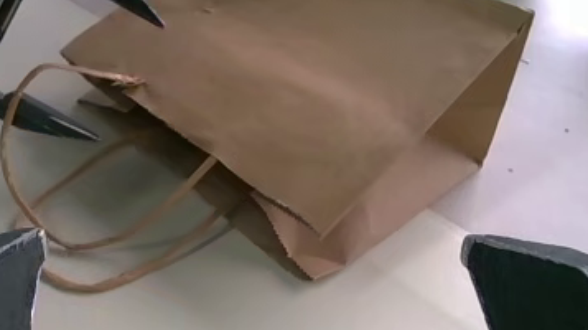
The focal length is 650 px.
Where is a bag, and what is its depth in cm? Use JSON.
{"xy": [330, 80], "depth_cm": 33.6}
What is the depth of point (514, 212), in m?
0.37
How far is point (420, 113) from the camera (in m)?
0.32
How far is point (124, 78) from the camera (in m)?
0.36
